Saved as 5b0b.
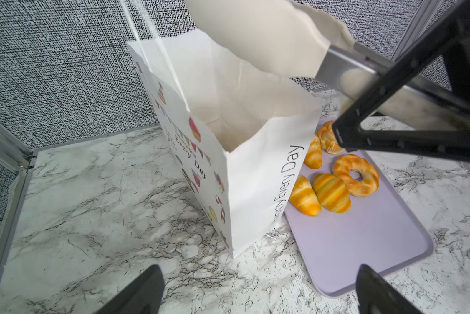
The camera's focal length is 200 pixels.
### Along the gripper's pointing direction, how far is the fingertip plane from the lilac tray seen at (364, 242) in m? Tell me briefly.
Approximately 0.22 m.

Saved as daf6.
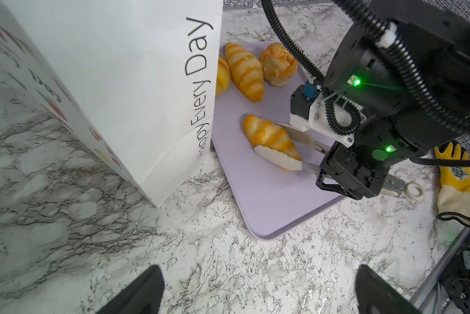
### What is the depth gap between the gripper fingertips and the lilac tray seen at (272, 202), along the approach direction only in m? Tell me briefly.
About 0.21 m along the axis.

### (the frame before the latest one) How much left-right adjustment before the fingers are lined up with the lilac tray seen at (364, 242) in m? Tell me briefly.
Estimate: 0.22 m right.

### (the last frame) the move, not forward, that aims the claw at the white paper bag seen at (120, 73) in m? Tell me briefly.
Shift 0.07 m left and 0.08 m up.

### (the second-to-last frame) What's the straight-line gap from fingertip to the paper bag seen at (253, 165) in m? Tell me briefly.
I'd put it at 0.11 m.

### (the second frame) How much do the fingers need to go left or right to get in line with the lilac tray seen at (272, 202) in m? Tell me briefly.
Maybe 0.03 m right.

